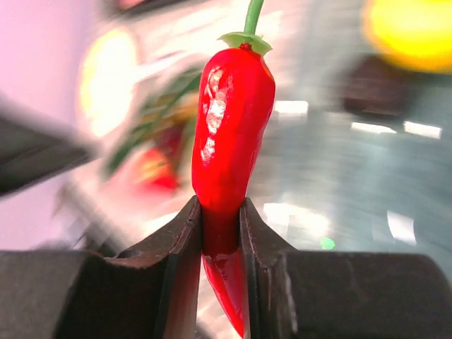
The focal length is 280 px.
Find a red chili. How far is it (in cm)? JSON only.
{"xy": [237, 82], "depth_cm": 10.2}
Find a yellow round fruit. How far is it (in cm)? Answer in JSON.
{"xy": [410, 31], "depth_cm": 18.5}
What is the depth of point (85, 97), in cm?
62.8
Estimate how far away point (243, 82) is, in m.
0.10
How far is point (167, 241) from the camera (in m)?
0.09
